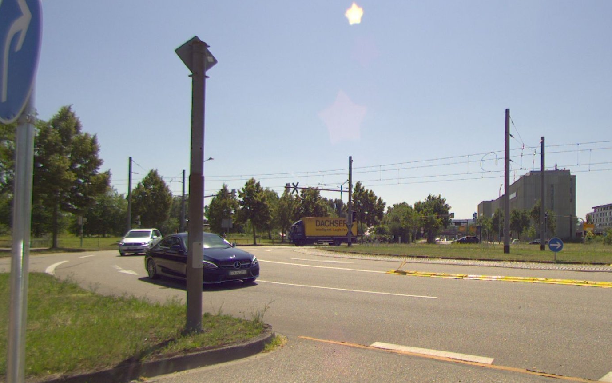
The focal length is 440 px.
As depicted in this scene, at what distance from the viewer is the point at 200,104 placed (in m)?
6.05

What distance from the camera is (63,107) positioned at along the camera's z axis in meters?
38.8

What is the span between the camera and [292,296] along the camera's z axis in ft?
30.5

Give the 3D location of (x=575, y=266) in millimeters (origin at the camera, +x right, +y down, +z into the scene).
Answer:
(9754, 2568, 14704)

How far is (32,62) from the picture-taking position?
6.59ft

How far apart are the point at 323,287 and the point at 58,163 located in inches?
1227

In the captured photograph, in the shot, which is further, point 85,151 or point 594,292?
point 85,151

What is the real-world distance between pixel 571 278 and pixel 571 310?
466cm

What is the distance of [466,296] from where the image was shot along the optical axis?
8.86m

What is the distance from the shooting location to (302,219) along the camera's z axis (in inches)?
2258

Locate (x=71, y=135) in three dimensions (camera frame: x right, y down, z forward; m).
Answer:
(-18.69, -4.22, 38.10)

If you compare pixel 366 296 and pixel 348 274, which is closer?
pixel 366 296

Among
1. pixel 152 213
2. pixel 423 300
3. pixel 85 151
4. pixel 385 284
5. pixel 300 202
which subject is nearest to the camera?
pixel 423 300

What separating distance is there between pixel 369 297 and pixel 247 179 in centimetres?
5666

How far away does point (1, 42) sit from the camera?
2.03m

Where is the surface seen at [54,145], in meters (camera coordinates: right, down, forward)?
(-19.22, -3.33, 36.73)

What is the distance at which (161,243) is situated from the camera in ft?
43.1

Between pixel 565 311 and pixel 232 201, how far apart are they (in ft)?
215

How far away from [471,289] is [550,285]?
2098 mm

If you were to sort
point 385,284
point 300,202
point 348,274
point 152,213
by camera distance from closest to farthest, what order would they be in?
point 385,284 < point 348,274 < point 152,213 < point 300,202

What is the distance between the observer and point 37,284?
10.3 metres

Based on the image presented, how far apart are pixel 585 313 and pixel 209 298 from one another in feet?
23.4

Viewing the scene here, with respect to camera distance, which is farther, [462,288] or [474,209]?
[474,209]
